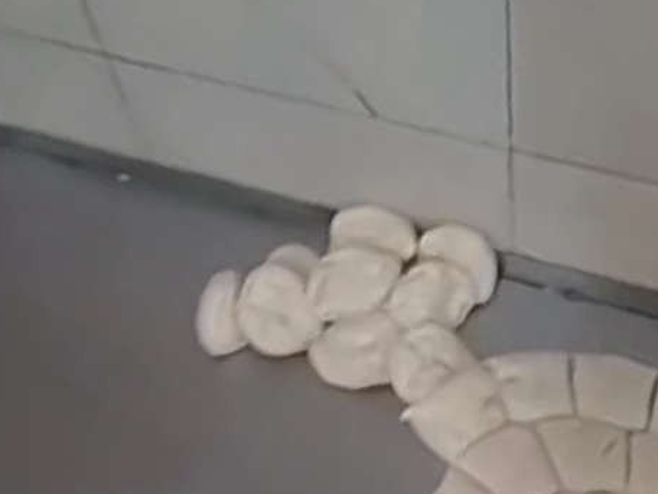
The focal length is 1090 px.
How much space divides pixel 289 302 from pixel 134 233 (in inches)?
8.02

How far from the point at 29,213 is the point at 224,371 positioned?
216mm

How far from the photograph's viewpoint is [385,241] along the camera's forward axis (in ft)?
2.479

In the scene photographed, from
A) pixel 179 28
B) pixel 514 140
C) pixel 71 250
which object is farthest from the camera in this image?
pixel 71 250

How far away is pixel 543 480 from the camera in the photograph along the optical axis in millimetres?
660

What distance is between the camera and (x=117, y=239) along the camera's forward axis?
2.935ft

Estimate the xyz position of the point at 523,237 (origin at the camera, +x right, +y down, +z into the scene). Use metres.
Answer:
(0.133, -0.006, 0.738)

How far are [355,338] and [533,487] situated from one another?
15.9 centimetres

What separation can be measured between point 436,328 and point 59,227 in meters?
0.311

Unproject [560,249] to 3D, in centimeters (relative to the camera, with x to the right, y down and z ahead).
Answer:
(15.7, 0.1, 72.8)

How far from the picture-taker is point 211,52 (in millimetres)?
744

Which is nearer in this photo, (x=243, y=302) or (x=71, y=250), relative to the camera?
(x=243, y=302)

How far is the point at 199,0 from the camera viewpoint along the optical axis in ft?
2.333

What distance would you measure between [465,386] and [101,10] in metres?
0.346

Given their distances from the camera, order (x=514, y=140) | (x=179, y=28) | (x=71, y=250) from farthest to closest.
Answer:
1. (x=71, y=250)
2. (x=179, y=28)
3. (x=514, y=140)

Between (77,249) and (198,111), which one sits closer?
(198,111)

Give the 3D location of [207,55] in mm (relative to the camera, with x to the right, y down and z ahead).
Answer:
(-81, -128, 749)

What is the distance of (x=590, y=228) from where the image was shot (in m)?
0.706

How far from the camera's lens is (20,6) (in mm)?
1022

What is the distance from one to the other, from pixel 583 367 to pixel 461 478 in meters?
0.115

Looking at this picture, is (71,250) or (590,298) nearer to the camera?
(590,298)

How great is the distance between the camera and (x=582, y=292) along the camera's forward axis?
75.7 cm

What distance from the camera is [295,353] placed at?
75.2cm
